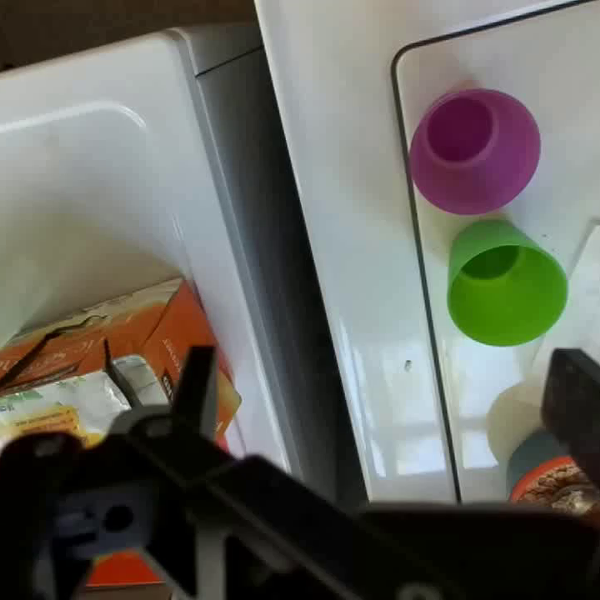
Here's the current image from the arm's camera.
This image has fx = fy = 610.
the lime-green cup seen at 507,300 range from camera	18 in
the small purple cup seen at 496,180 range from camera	16 in
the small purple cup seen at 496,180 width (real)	3 in
